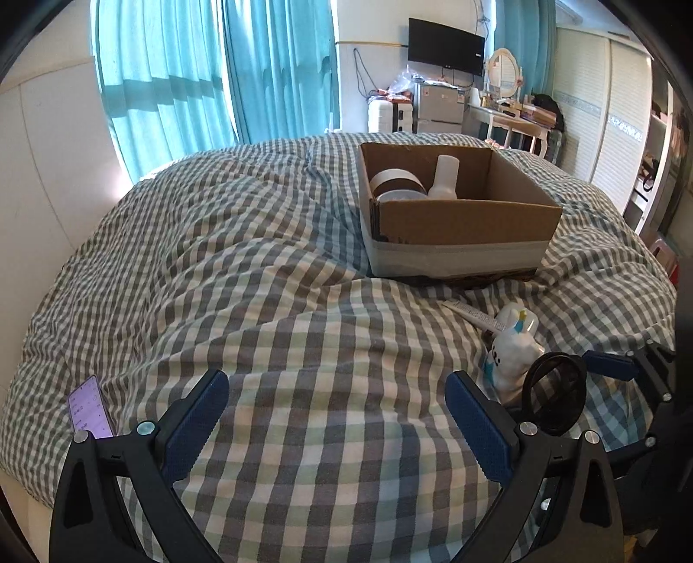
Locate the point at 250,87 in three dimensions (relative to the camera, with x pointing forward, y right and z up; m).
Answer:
(1.640, -0.719, 1.766)

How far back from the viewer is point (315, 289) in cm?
20.9

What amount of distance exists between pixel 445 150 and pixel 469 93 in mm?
2320

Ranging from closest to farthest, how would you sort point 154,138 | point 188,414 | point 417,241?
point 188,414 < point 417,241 < point 154,138

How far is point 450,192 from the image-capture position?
0.335m

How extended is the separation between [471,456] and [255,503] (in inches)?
4.42

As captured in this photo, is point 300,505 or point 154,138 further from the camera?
point 154,138

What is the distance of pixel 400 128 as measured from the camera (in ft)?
5.399

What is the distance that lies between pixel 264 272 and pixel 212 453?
0.128 m

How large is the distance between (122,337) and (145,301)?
6.2 cm

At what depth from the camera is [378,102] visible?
1536 mm

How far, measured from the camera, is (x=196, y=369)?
0.139 meters

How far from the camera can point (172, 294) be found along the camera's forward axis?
19.8 cm

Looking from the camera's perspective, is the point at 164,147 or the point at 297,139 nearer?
the point at 297,139

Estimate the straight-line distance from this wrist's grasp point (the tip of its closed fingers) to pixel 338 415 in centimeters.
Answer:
2.5

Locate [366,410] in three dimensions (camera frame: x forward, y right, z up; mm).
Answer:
(130, 16, -59)

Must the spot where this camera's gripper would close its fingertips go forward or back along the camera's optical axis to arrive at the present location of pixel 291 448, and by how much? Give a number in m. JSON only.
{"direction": "back", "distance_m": 0.021}

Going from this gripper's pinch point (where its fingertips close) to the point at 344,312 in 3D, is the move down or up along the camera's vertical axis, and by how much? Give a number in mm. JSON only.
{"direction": "up", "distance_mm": 24}

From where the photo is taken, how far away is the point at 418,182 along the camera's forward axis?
12.22 inches

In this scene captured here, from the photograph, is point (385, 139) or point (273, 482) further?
point (385, 139)

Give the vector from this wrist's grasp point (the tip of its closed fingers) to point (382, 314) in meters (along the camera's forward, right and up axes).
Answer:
(0.056, 0.033, 0.023)

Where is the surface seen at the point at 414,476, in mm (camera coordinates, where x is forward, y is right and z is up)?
(99, 36, -83)

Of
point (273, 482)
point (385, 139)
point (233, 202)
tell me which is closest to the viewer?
point (273, 482)

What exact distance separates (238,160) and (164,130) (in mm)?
884

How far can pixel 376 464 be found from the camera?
103 millimetres

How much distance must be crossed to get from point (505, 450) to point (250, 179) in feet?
1.454

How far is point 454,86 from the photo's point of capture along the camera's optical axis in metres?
1.445
